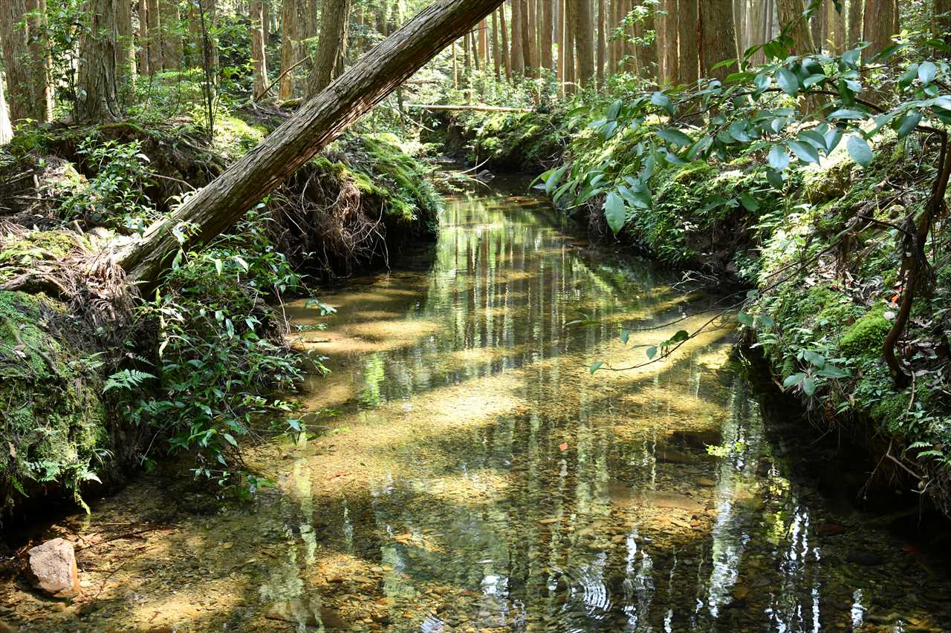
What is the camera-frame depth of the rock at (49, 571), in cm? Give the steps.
Edge pixels: (57, 537), (57, 596)
True size across the view: about 30.1 cm
Size in the image = 596 - 537 = 59 px
Focal length: about 700 px
Distance = focal length * true size / size in the image = 700 * 30.1 / 59 = 357.1 cm
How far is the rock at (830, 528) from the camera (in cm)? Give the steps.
Edge pixels: (815, 530), (845, 528)
True size across the view: about 17.4 cm
Size in the image = sqrt((845 - 815)^2 + (530 - 528)^2) = 30 px
Distance = focal length * true size / size in the image = 700 * 17.4 / 30 = 406.0 cm
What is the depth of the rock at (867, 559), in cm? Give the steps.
Edge pixels: (846, 556), (884, 559)
True size across the view: about 20.1 cm
Size in the image = sqrt((884 - 846)^2 + (559 - 556)^2) = 38 px
Distance = focal length * true size / size in the image = 700 * 20.1 / 38 = 370.3 cm
